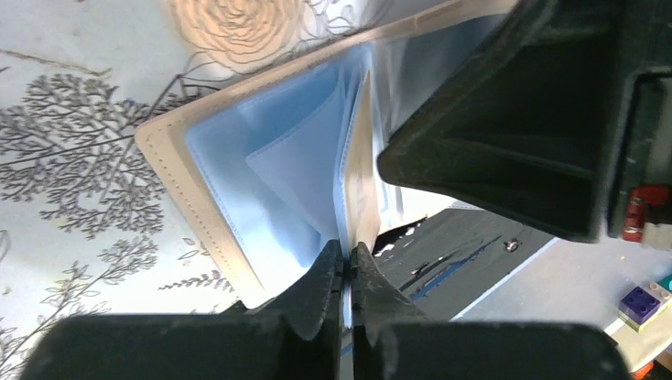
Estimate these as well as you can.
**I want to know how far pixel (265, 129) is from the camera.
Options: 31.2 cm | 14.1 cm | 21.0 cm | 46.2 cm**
14.1 cm

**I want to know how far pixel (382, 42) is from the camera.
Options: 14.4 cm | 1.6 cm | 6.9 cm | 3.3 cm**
14.4 cm

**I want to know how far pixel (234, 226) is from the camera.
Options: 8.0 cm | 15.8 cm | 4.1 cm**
15.8 cm

